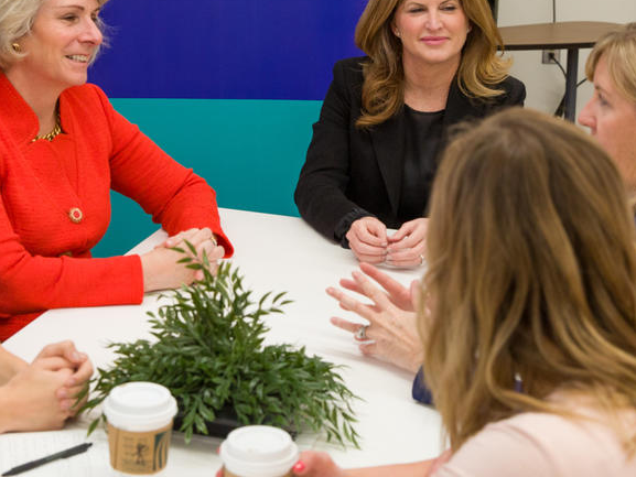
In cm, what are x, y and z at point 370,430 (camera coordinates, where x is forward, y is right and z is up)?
(176, 7, -27)

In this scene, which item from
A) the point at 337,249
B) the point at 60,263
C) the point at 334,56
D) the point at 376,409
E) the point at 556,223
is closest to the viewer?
the point at 556,223

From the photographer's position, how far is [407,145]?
2.99 meters

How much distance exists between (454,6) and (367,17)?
0.21 meters

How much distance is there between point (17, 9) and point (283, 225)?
778 millimetres

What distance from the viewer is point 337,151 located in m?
2.99

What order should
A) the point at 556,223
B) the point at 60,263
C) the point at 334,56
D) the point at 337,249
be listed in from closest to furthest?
the point at 556,223 → the point at 60,263 → the point at 337,249 → the point at 334,56

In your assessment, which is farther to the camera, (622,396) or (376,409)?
(376,409)

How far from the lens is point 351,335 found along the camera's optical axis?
83.7 inches

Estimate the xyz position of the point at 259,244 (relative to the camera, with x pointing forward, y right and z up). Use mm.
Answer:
(2632, -125, -12)

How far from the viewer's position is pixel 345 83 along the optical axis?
3.04 m

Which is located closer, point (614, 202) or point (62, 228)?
point (614, 202)

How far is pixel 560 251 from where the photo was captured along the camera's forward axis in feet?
3.79

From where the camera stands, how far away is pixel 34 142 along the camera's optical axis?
7.96 feet

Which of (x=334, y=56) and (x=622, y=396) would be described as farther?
(x=334, y=56)

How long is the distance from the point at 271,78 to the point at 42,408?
6.86 ft

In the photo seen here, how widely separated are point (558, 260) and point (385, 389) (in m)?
0.79

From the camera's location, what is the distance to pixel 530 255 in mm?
1161

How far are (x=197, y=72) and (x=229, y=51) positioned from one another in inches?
4.5

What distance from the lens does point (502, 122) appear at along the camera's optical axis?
121 centimetres

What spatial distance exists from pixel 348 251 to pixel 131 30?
1.30m

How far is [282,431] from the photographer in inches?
57.1

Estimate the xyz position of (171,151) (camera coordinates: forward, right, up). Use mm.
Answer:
(3655, -439, 261)
